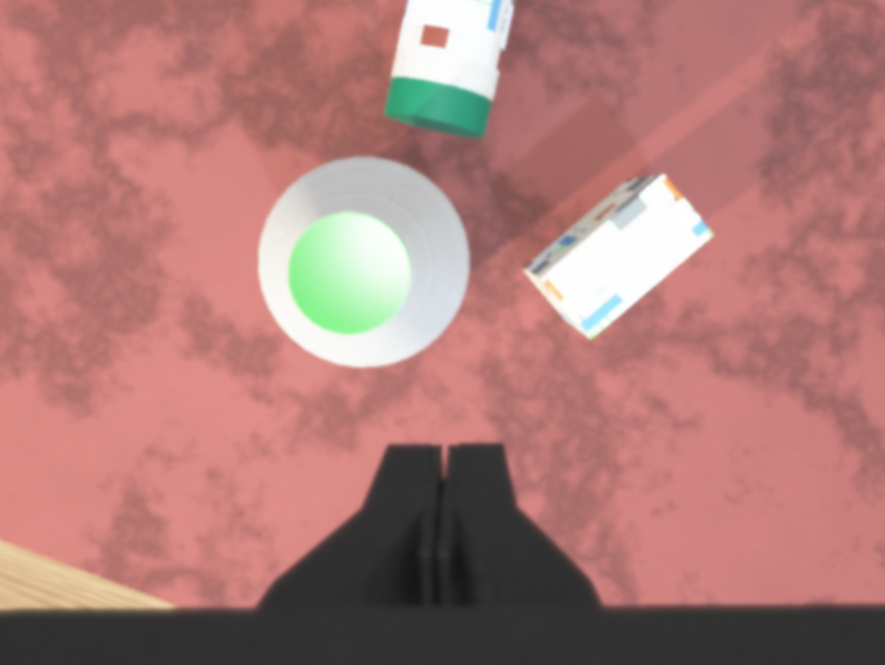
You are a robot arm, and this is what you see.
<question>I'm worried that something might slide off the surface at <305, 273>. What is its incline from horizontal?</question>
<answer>0 deg</answer>
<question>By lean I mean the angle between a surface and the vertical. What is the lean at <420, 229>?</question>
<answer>30 deg</answer>
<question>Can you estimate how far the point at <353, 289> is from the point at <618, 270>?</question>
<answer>6 inches</answer>
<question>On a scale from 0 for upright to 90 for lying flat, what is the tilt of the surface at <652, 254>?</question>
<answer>90 deg</answer>
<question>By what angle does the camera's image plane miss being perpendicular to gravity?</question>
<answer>8 deg</answer>
